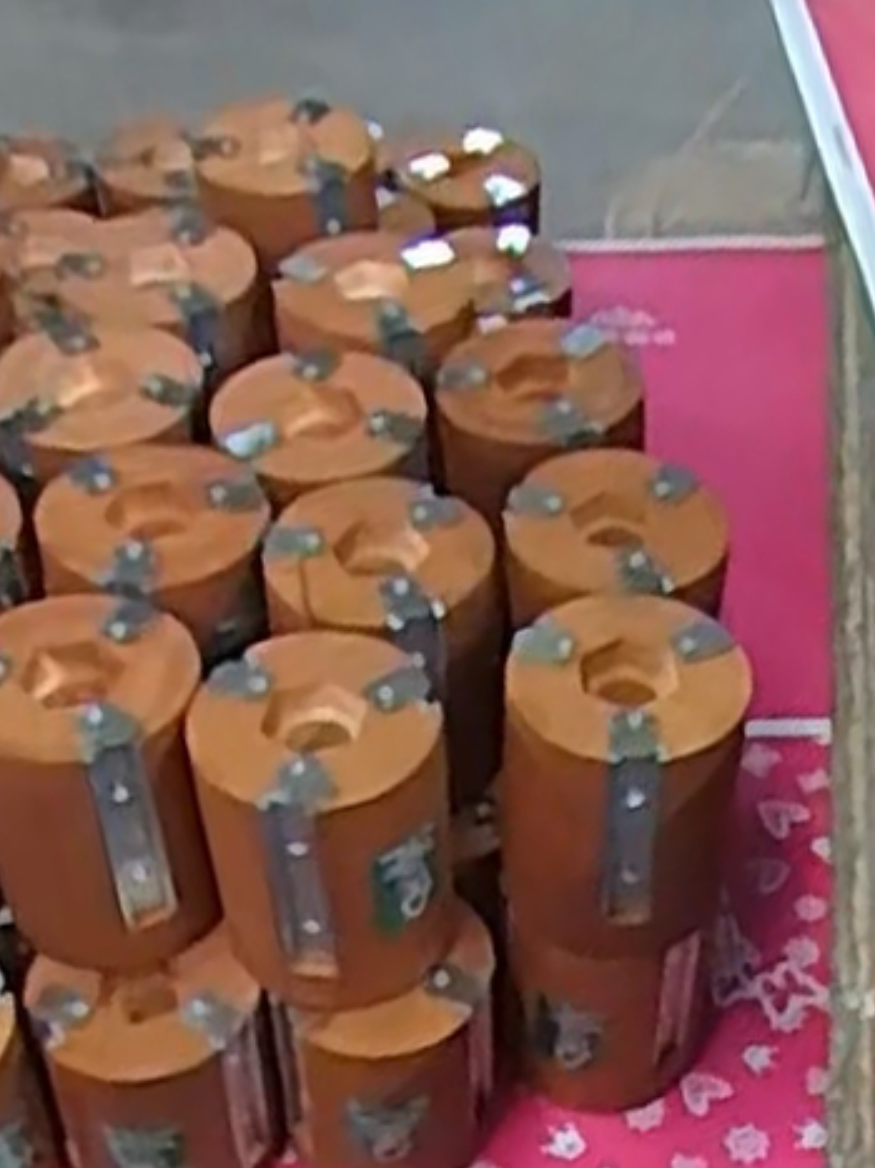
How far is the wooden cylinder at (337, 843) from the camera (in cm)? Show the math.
Opposite edges: (320, 630), (320, 1011)
Actual size: about 12.6 cm
Size in the image = 1011 - 630 = 381 px
Focal length: about 1860 px
Distance = focal length * actual size / size in the image = 1860 * 12.6 / 381 = 61.5 cm
